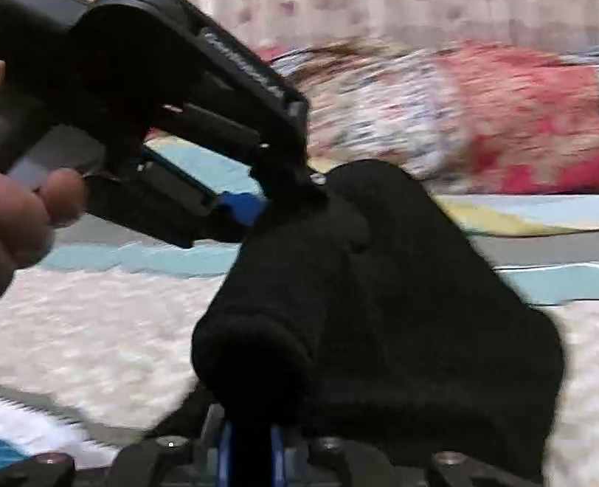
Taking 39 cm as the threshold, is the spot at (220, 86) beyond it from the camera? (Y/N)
N

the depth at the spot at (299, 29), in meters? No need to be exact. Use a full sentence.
Relative to the camera, the spot at (299, 29) sits at a depth of 1.43 m.

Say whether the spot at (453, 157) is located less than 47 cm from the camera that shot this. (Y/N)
N

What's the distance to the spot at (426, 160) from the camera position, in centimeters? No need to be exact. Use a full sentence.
The estimated depth of the spot at (426, 160) from the camera is 76 cm.

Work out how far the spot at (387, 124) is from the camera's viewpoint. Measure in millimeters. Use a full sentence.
Seen from the camera, the spot at (387, 124) lies at a depth of 792 mm.

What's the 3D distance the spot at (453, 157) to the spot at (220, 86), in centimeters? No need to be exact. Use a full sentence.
In the real scene, the spot at (453, 157) and the spot at (220, 86) are separated by 61 cm, point to point.

